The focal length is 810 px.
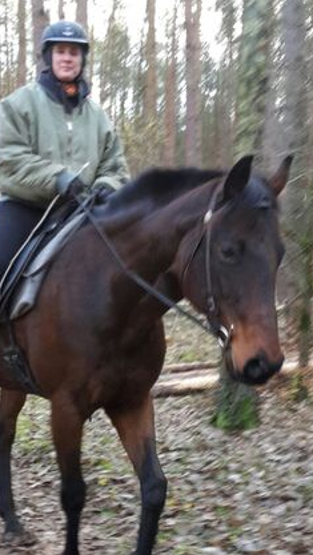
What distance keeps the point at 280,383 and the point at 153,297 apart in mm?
4373

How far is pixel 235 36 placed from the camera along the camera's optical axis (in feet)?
77.9

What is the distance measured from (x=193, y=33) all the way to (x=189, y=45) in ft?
3.30

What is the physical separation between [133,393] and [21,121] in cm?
192

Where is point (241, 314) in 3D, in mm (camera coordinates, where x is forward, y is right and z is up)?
(3689, 389, -171)

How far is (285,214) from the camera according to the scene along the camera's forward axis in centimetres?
768

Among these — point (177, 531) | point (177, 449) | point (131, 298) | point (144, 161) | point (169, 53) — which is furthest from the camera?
point (169, 53)

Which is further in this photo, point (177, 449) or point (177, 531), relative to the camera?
point (177, 449)

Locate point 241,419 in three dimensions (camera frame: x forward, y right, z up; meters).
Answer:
(7.72, 0.82, -1.37)

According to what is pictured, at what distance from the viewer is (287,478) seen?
642 centimetres

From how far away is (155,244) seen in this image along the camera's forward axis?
4.50 metres

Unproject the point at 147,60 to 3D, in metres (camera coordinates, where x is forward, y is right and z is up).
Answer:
(27.47, -0.32, 7.32)

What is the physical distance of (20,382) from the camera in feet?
18.4

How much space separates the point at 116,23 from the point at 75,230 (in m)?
28.8

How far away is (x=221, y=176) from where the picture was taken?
4350 millimetres

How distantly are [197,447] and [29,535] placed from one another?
2.05 metres

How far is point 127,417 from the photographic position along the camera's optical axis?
4.84 meters

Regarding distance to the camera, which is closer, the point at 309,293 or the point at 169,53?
the point at 309,293

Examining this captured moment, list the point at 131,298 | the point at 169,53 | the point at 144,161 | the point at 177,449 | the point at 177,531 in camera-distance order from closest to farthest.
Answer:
the point at 131,298, the point at 177,531, the point at 177,449, the point at 144,161, the point at 169,53

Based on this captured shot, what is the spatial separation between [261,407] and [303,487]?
7.07 ft

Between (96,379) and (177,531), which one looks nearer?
(96,379)

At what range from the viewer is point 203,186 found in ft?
14.1

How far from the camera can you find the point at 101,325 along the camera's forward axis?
4.64 m
